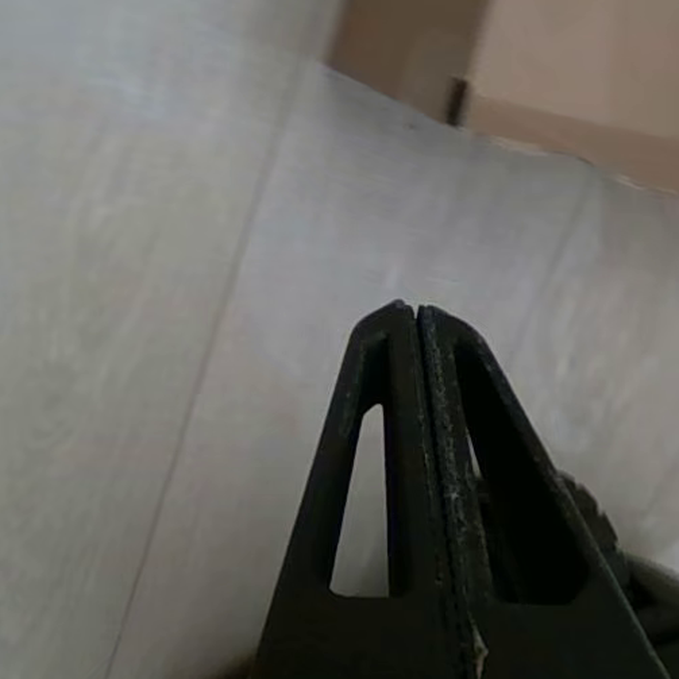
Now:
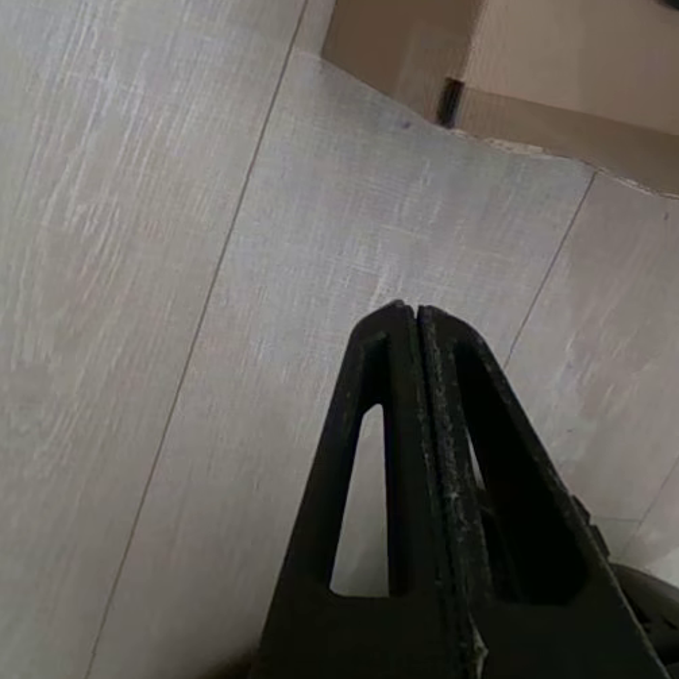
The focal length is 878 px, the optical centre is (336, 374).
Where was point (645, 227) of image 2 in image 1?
[643, 223]
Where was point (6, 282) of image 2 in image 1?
[31, 284]
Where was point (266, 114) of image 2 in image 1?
[280, 117]
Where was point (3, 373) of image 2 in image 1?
[28, 373]
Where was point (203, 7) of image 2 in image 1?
[220, 15]
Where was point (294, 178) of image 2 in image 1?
[307, 180]
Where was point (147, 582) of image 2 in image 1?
[166, 580]
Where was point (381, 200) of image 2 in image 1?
[390, 200]
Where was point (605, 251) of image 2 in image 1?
[605, 247]
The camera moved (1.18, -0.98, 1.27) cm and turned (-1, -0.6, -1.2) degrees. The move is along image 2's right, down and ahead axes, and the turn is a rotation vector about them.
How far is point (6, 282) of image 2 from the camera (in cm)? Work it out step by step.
In image 1: (31, 284)
Lens distortion: small
With the camera's turn undone = (31, 284) rotated by (1, 0.6, 1.2) degrees = (43, 263)
Shift in x = 43 - 6 = 37 px
Pixels from centre = 43 - 336 = -293 px
Depth = (focal length * move right - pixels from centre * move ahead) / shift = (878 * 1.18 - (-293) * 1.27) / 37 = (1036.04 - (-372.11)) / 37 = 1408.15 / 37 = 38.1 cm
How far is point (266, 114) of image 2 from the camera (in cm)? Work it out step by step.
In image 1: (280, 117)
Lens distortion: small
With the camera's turn undone = (280, 117) rotated by (1, 0.6, 1.2) degrees = (295, 99)
Shift in x = 295 - 266 = 29 px
Pixels from centre = 295 - 336 = -41 px
Depth = (focal length * move right - pixels from centre * move ahead) / shift = (878 * 1.18 - (-41) * 1.27) / 29 = (1036.04 - (-52.07)) / 29 = 1088.11 / 29 = 37.5 cm
